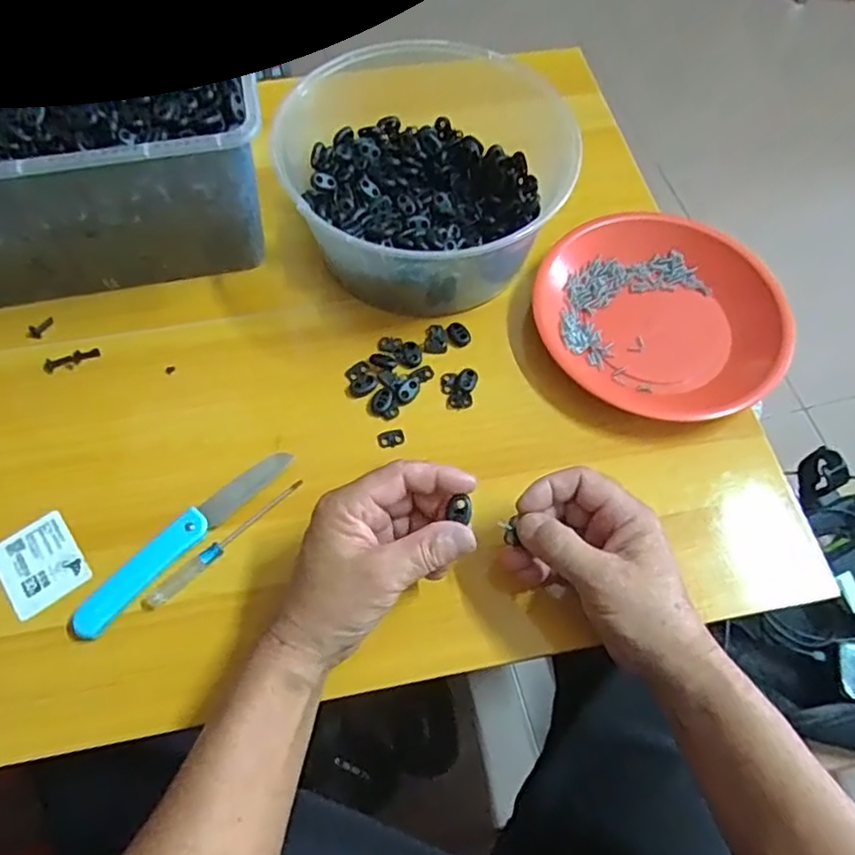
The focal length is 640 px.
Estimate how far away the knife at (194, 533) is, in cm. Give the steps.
Opposite edges: (72, 637), (282, 452)
Real size across the line of sight ~ 18.6 cm
Apparent size = sqrt((282 - 72)**2 + (637 - 452)**2) = 280 px
Distance = focal length * real size / apparent size = 640 * 18.6 / 280 = 42.5 cm
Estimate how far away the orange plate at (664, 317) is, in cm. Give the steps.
Opposite edges: (533, 317), (794, 317)
Real size across the line of sight ~ 20.5 cm
Apparent size = 794 - 533 = 261 px
Distance = focal length * real size / apparent size = 640 * 20.5 / 261 = 50.3 cm
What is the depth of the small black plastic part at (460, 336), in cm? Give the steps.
Opposite edges: (458, 322), (458, 348)
Real size across the line of sight ~ 2.0 cm
Apparent size = 348 - 322 = 26 px
Distance = focal length * real size / apparent size = 640 * 2.0 / 26 = 49.2 cm
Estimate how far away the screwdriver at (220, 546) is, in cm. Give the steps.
Opposite edges: (143, 609), (302, 481)
Real size across the line of sight ~ 13.7 cm
Apparent size = sqrt((302 - 143)**2 + (609 - 481)**2) = 204 px
Distance = focal length * real size / apparent size = 640 * 13.7 / 204 = 43.0 cm
